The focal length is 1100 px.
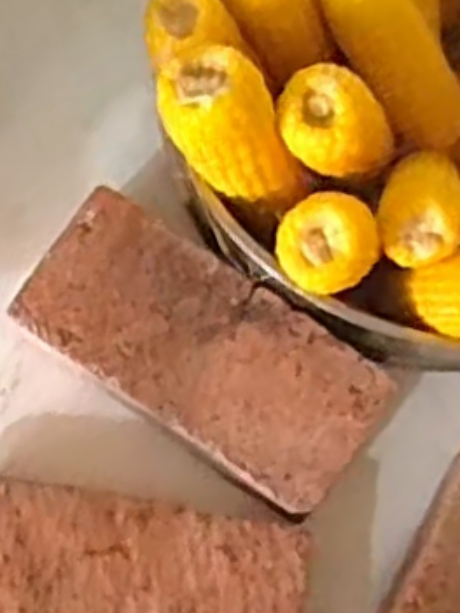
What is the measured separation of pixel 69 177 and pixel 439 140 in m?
0.249

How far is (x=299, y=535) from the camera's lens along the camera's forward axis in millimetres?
649

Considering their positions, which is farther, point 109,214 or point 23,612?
point 109,214

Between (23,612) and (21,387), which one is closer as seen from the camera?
(23,612)

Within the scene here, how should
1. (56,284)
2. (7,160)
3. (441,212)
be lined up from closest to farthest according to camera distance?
(441,212) → (56,284) → (7,160)

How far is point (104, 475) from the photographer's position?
70.8cm

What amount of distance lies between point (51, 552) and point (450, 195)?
0.305 meters

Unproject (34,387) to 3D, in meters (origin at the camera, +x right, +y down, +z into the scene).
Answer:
(-0.127, 0.053, 0.705)

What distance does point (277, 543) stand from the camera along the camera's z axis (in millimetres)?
642

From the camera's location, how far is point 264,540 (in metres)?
0.641

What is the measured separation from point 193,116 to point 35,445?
259mm

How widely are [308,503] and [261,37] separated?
27.4 centimetres

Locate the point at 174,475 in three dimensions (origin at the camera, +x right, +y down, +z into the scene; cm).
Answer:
(-3.6, 11.0, 70.6)

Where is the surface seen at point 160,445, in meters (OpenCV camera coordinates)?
(-0.045, 0.090, 0.706)

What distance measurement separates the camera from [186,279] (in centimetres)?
67.9

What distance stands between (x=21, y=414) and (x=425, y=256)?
0.916 ft

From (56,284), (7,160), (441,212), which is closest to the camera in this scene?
(441,212)

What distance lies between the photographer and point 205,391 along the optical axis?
26.01 inches

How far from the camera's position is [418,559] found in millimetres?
647

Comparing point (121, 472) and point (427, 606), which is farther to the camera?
point (121, 472)

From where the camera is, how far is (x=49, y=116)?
2.564 ft

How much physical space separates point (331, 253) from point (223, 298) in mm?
118

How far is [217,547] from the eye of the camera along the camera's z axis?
637mm
